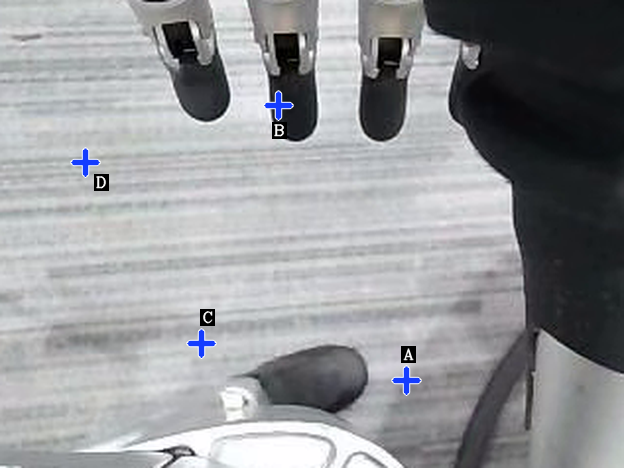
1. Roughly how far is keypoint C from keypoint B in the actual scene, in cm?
about 40.7cm
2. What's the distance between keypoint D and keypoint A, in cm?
about 38.6cm
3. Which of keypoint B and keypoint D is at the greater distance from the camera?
keypoint D
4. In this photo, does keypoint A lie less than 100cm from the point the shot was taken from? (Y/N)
Y
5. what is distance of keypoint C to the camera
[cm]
about 57.1cm
